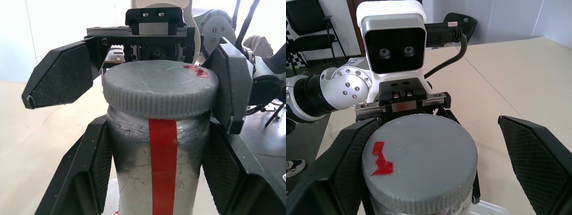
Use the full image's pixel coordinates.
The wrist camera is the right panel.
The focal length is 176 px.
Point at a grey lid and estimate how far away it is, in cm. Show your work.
Pixel: (420, 161)
Edges: (362, 164), (477, 164)
Apparent span = 477 - 362 = 115 px
Real span ≈ 4.4 cm
Distance from the camera = focal length · real span / apparent span = 176 · 4.4 / 115 = 6.7 cm
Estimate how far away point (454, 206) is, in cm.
6.2
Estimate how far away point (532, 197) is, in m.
0.072
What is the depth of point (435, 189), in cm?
5.9
